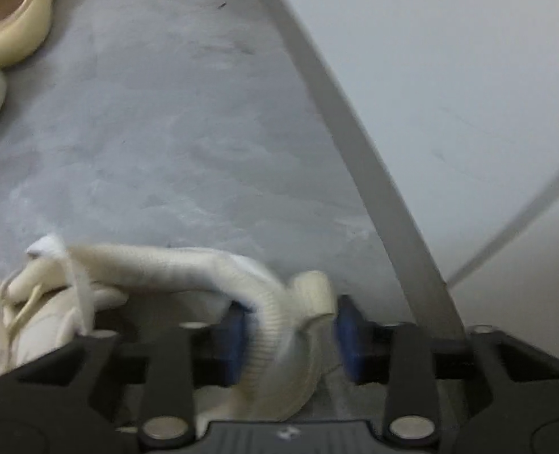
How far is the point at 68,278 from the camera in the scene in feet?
0.491

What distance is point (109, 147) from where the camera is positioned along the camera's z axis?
32.0cm

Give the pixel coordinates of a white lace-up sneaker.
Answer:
(67,325)

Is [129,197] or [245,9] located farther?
[245,9]

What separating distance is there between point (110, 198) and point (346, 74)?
0.196m

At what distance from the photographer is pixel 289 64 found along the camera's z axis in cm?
36.0

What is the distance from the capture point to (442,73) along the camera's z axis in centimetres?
13.1

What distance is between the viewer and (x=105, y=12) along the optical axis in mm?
396

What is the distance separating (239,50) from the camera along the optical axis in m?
0.368

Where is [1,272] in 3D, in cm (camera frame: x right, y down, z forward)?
(-21.2, 3.7, 27.1)

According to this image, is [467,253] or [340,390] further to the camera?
[340,390]

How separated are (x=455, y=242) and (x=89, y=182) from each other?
267 mm

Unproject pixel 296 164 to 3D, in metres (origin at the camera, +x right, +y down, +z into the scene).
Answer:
(0.013, -0.047, 0.316)

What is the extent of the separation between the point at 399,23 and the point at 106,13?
379mm

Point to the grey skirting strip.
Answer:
[340,109]

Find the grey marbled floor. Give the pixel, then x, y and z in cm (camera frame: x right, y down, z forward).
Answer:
(146, 126), at (-11.0, -8.1, 32.9)

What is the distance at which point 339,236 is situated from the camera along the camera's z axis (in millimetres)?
291

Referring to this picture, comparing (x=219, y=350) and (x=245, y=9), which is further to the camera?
(x=245, y=9)

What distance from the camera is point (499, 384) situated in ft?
0.215

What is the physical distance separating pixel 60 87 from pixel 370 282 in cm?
32.4
